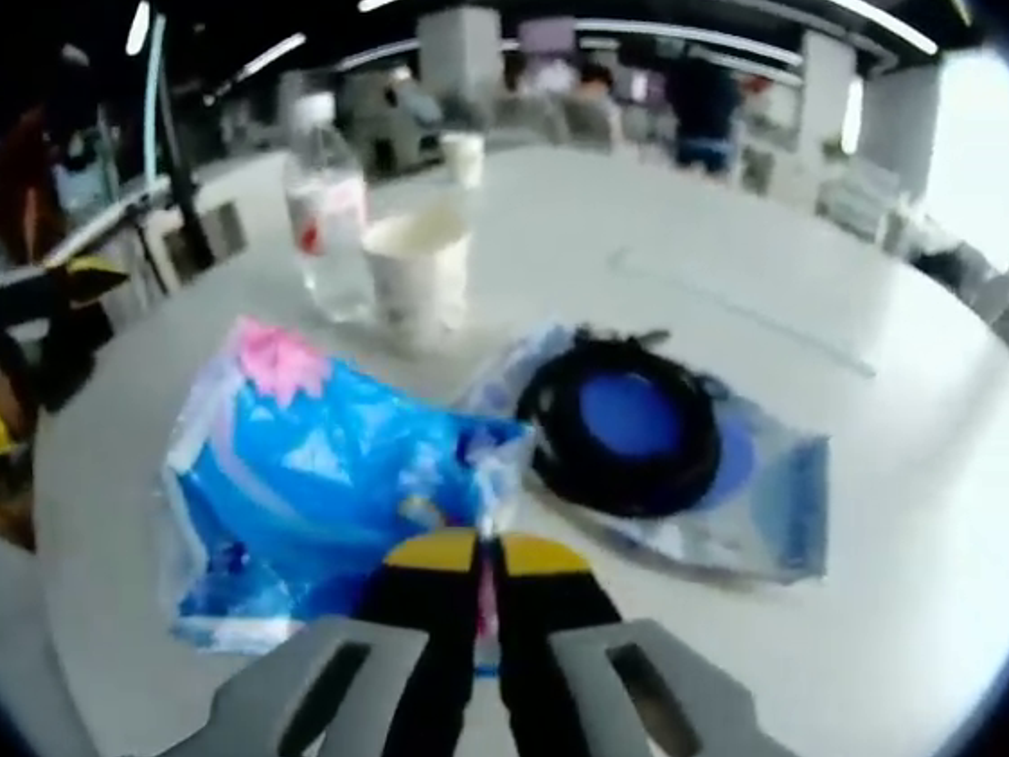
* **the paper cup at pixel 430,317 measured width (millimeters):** 56
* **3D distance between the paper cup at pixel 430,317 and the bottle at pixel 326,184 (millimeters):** 118
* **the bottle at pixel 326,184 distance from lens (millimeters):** 222
